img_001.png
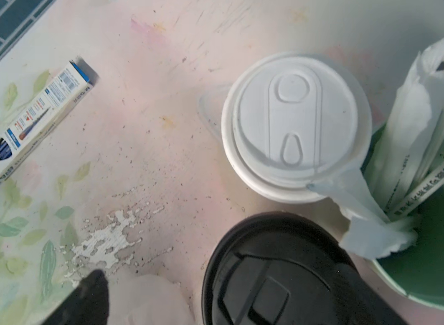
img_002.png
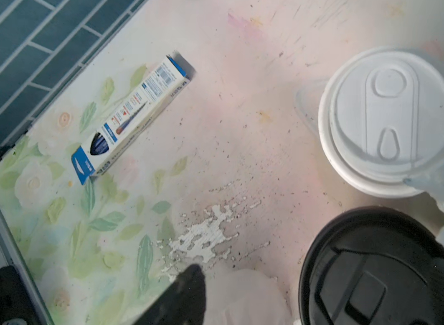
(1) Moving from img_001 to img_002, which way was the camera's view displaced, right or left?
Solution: left
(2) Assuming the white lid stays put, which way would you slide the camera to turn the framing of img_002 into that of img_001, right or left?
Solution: right
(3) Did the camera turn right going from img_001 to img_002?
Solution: no
